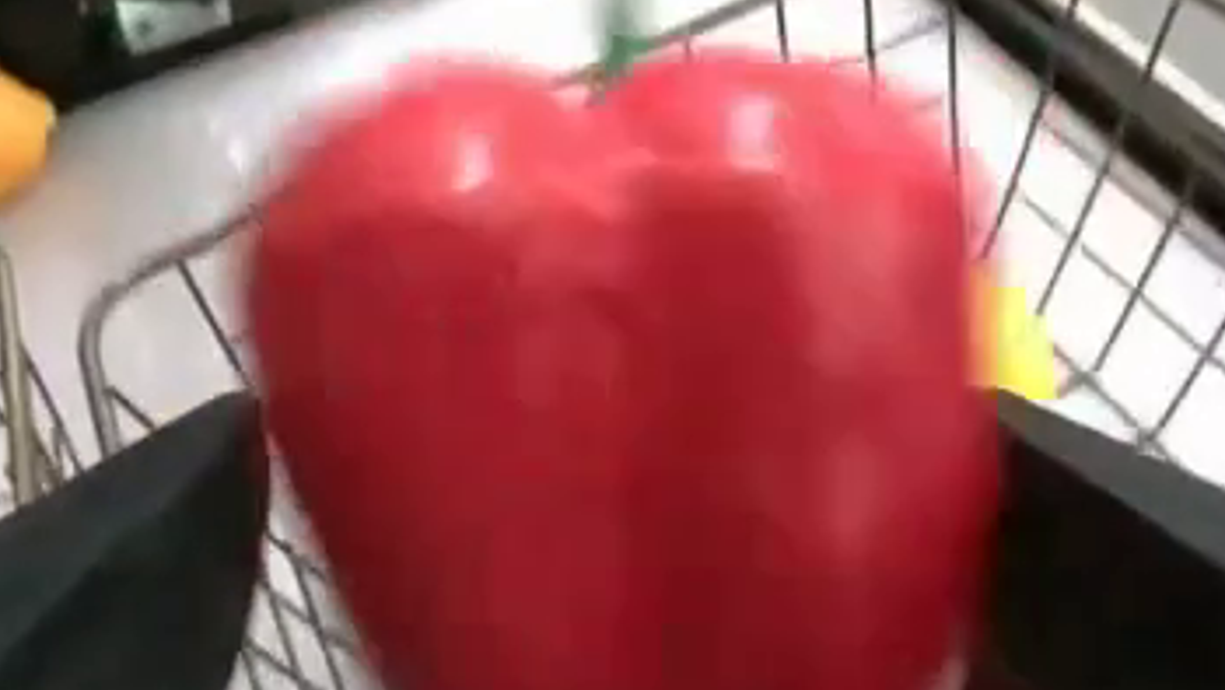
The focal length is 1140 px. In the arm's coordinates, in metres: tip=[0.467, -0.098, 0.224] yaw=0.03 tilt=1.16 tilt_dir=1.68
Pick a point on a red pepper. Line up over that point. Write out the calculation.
Red pepper: at (624, 446)
Spot straight below the gripper: (624, 449)
Error right in the image ≈ 0.001 m
Error up in the image ≈ -0.012 m
Image right, in the arm's axes = (cos(yaw), sin(yaw)) = (cos(0.03), sin(0.03)) = (1.000, 0.030)
Image up, in the arm's axes = (-sin(yaw), cos(yaw)) = (-0.030, 1.000)
Move = error right * image right + error up * image up = 0.001 * (1.000, 0.030) + (-0.012) * (-0.030, 1.000) = (0.001, -0.012) m
Goal = tip + move = (0.467, -0.098) + (0.001, -0.012) = (0.468, -0.110) m
Distance to move = sqrt(0.001^2 + (-0.012)^2) = 0.012 m
Already lined up (within 0.02 m)? 0.012 < 0.02, so yes
